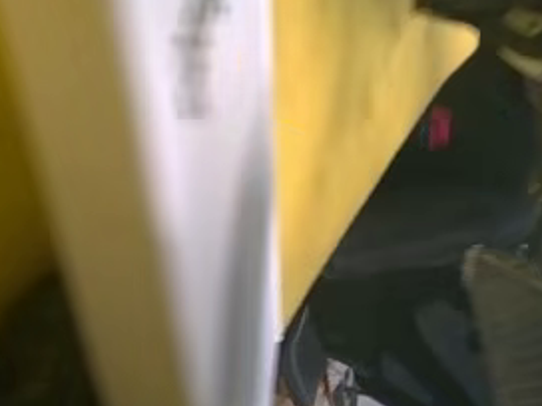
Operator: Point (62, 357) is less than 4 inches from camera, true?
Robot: Yes
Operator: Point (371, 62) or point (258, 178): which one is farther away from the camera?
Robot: That's point (371, 62).
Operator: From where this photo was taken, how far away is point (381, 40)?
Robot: 8.7 inches, roughly.
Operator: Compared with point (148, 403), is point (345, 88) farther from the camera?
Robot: Yes
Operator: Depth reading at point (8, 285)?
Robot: 2.7 inches or so.
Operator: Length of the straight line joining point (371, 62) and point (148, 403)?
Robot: Looks like 6.5 inches.
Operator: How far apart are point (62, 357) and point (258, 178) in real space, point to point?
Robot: It's about 1.3 inches.
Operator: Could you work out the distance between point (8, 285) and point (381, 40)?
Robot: My estimate is 6.7 inches.
